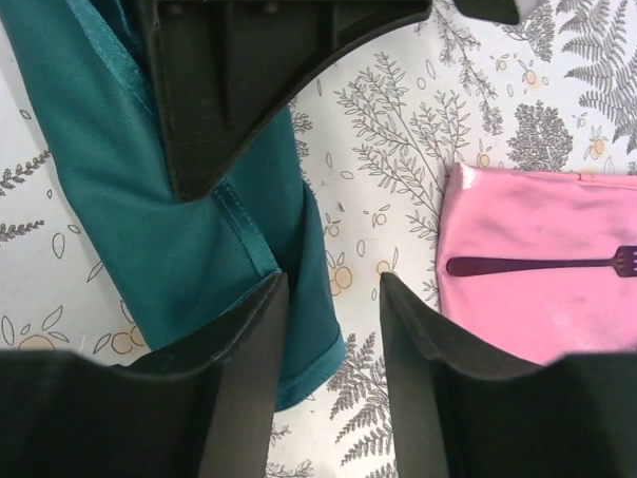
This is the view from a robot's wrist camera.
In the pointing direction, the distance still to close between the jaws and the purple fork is 101 mm.
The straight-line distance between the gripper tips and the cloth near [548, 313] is 188 mm.
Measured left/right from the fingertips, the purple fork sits 225 mm right.
